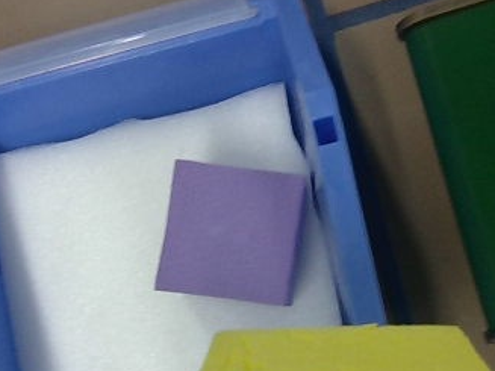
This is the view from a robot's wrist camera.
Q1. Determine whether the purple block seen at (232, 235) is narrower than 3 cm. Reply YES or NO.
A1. NO

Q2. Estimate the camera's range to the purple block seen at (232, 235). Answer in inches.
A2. 12.3 in

